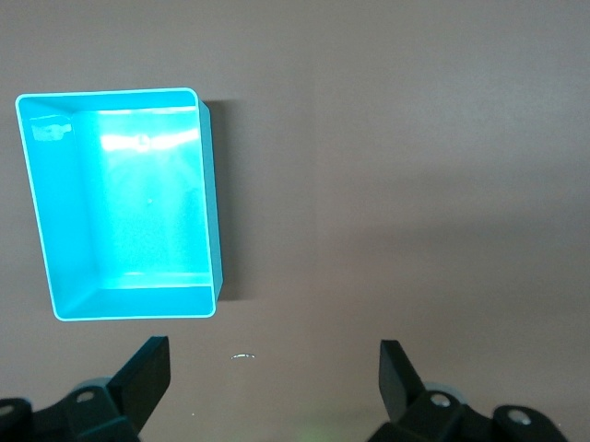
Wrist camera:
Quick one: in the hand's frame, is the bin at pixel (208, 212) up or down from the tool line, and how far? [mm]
up 49 mm
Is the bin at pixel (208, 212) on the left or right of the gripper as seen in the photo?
left
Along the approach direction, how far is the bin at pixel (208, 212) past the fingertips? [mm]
approx. 360 mm
